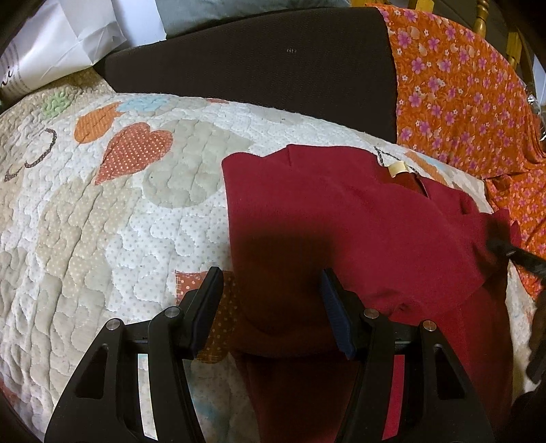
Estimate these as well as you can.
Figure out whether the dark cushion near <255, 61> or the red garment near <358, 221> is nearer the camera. red garment
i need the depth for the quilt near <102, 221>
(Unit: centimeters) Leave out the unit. 13.1
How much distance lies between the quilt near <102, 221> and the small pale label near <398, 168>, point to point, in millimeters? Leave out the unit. 313
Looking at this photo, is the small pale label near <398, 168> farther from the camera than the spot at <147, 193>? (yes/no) yes
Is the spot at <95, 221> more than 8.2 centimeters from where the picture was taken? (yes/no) yes
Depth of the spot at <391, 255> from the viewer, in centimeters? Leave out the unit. 14.3
